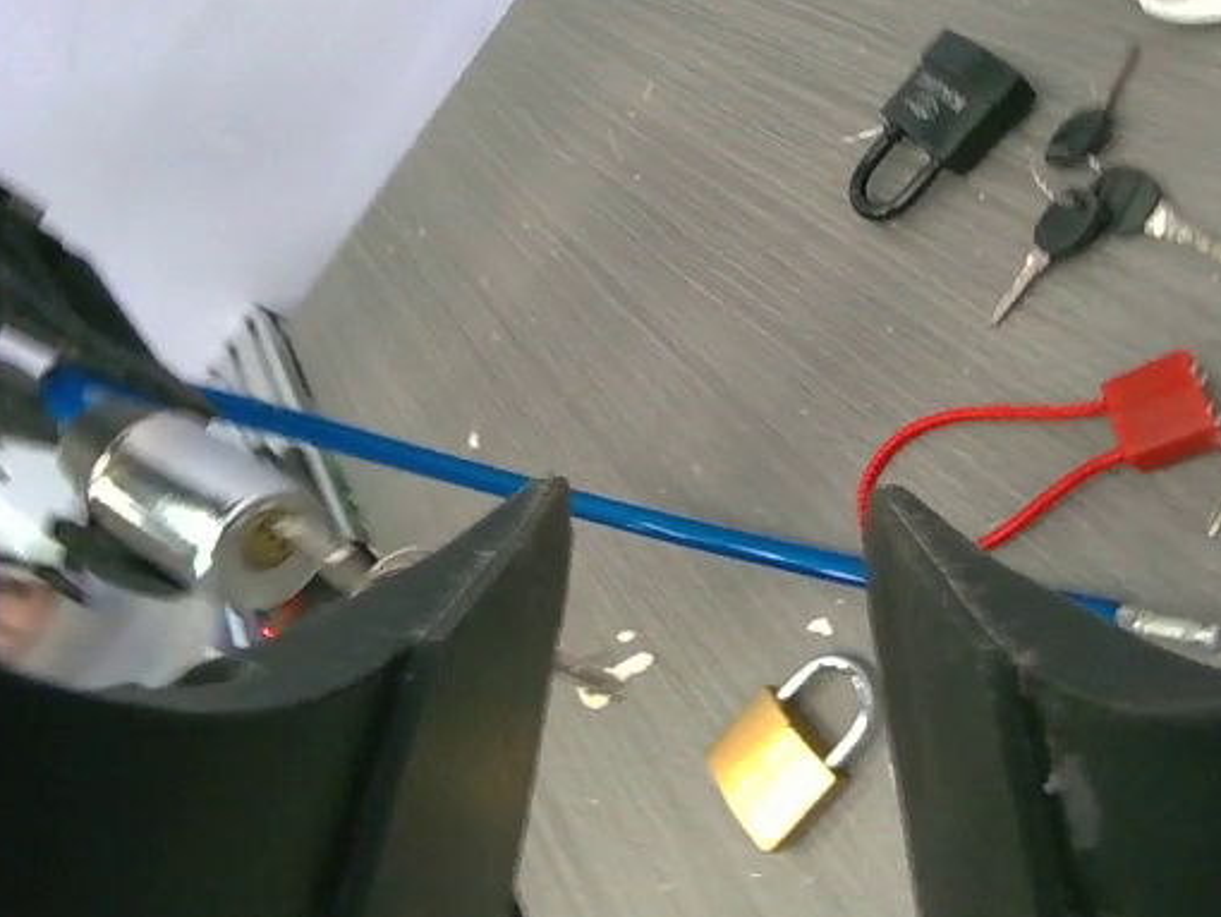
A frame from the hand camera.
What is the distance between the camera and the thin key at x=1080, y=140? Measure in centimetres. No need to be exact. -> 38
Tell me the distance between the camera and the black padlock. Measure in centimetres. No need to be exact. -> 40
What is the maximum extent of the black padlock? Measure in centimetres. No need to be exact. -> 8
